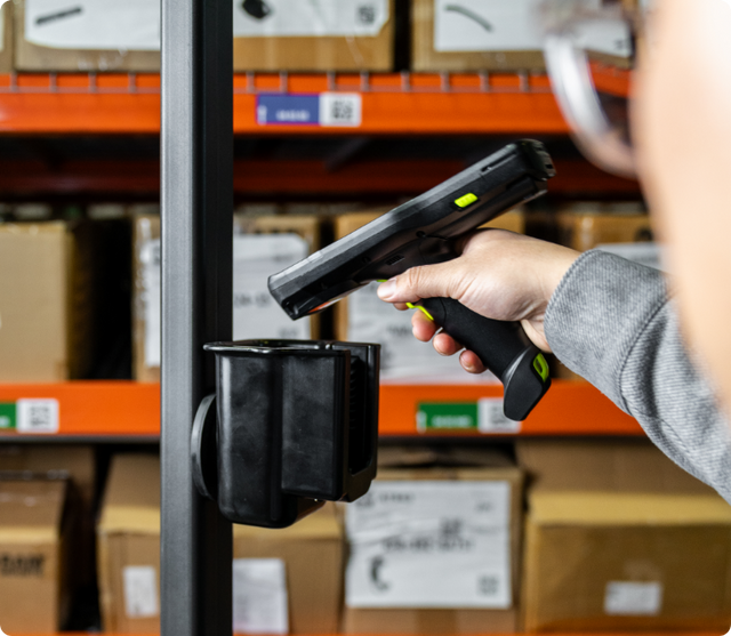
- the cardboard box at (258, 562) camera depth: 1.712 m
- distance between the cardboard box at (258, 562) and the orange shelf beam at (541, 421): 0.541 m
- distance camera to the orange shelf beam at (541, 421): 1.674 m
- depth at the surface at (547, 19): 0.820 m
